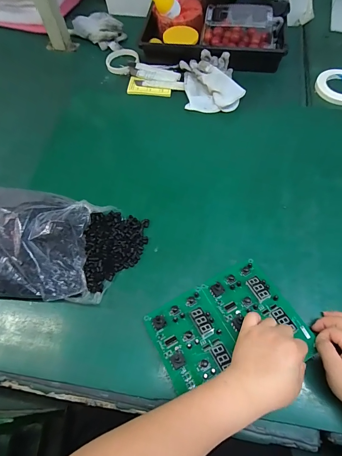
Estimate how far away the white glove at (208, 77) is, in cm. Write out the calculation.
Edges: (183, 89), (244, 89)
True size: about 14.6 cm
Apparent size = 244 - 183 = 61 px
Focal length: about 280 px
Depth = focal length * true size / apparent size = 280 * 14.6 / 61 = 67.0 cm
